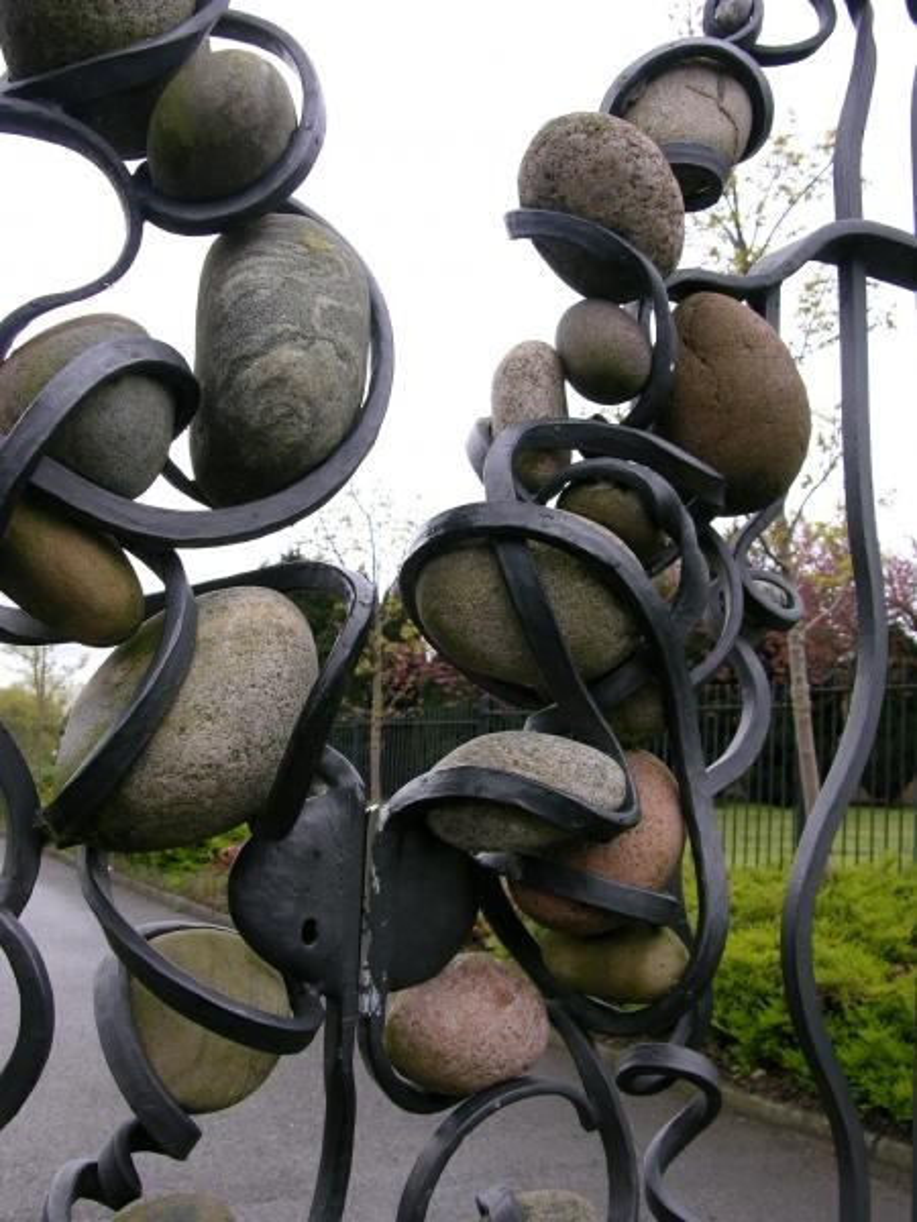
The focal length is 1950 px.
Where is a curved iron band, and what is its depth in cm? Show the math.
Position in the image: (675, 715)
Endpoints: (532, 508), (720, 956)
Span in the image = √((720 − 532)² + (956 − 508)²) = 486 px
Real span ≈ 38.5 cm
Depth = focal length × real span ÷ span in the image = 1950 × 38.5 ÷ 486 = 154.5 cm
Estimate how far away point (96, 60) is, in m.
1.374
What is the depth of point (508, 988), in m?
1.522
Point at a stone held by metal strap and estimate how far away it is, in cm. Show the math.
Position in the image: (604, 196)
Endpoints: (555, 119), (663, 275)
Span in the image = √((663 − 555)² + (275 − 119)²) = 190 px
Real span ≈ 16.0 cm
Depth = focal length × real span ÷ span in the image = 1950 × 16.0 ÷ 190 = 164.2 cm
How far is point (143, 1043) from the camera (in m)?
1.412
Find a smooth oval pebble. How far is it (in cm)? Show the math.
Position in the image: (276, 355)
Endpoints: (249, 500), (302, 216)
Span in the image = √((302 − 249)² + (500 − 216)²) = 289 px
Real span ≈ 21.2 cm
Depth = focal length × real span ÷ span in the image = 1950 × 21.2 ÷ 289 = 143.0 cm
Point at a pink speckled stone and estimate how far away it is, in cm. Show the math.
Position in the image: (618, 854)
Endpoints: (549, 927), (677, 787)
Span in the image = √((677 − 549)² + (927 − 787)²) = 190 px
Real span ≈ 15.1 cm
Depth = focal length × real span ÷ span in the image = 1950 × 15.1 ÷ 190 = 155.0 cm
